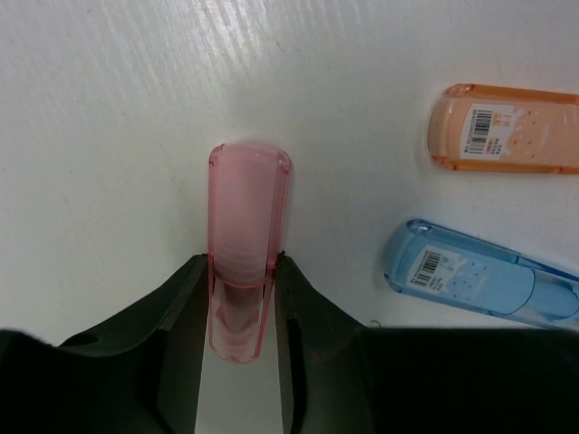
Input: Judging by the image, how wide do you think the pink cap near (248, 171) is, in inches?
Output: about 1.0 in
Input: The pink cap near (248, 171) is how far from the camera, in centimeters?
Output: about 13.5 cm
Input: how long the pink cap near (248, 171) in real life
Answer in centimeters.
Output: about 8.5 cm
